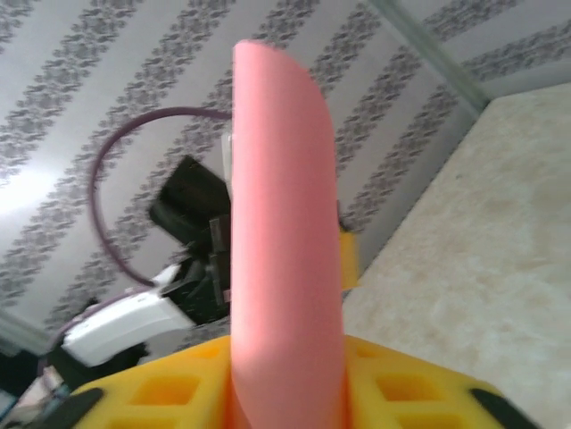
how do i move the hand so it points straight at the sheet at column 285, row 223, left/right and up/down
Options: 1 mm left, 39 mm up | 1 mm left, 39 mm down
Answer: 1 mm left, 39 mm up
